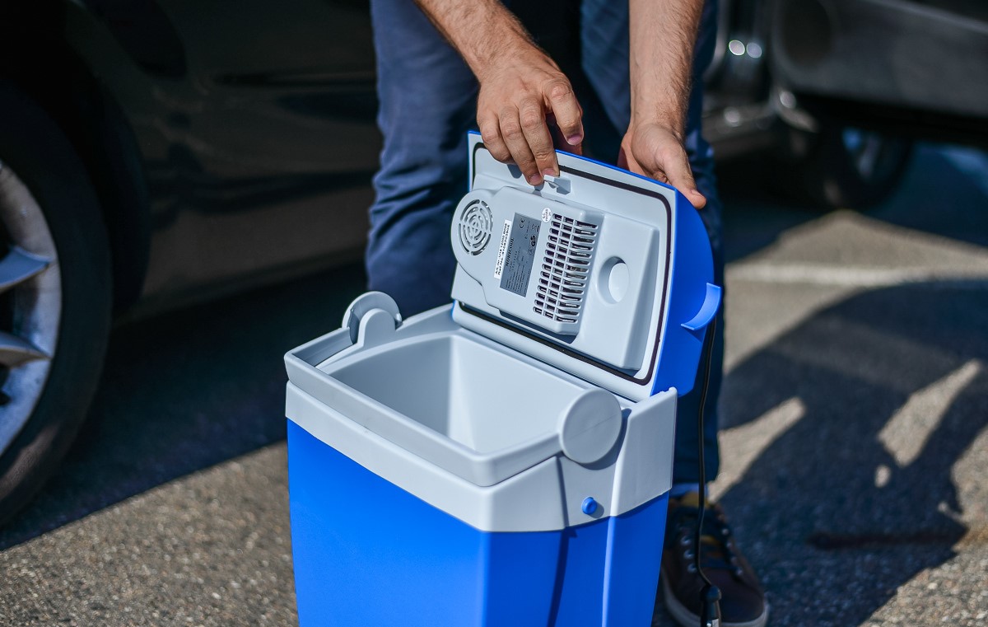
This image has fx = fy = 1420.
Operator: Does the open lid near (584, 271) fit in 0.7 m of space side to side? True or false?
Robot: true
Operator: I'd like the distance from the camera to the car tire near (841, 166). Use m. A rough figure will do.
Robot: 4.1 m
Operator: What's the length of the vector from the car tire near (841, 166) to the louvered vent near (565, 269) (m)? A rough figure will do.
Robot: 2.4 m
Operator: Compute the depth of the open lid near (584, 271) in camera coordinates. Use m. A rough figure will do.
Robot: 1.9 m
